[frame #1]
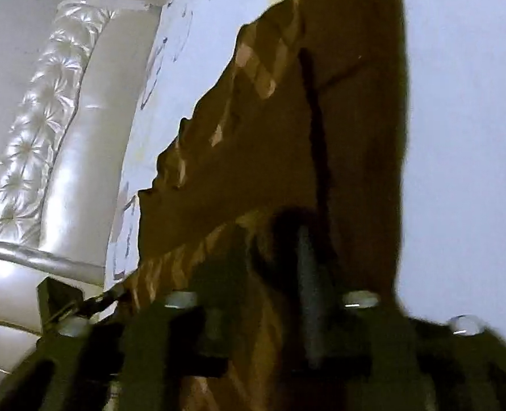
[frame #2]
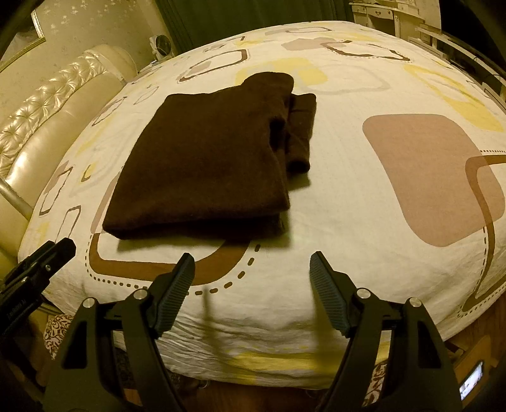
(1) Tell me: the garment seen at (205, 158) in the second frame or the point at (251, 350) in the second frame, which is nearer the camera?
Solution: It looks like the point at (251, 350) in the second frame is nearer.
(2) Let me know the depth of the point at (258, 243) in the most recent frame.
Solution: Looks like 14.1 cm.
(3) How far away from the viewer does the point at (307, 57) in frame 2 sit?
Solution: It's 32.2 cm away.
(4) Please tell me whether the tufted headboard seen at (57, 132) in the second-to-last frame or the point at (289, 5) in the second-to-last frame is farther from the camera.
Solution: The tufted headboard seen at (57, 132) in the second-to-last frame, I'd say.
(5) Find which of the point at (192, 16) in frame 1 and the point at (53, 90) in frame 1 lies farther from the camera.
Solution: It's the point at (53, 90) in frame 1.
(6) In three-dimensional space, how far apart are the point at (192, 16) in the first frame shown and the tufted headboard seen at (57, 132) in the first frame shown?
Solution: That's roughly 86.0 cm.
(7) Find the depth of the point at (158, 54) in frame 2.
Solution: The point at (158, 54) in frame 2 sits about 146.4 cm away.
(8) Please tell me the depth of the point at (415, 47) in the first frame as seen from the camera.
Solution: I'd estimate 11.4 cm.
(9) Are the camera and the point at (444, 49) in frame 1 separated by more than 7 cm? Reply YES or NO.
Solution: YES
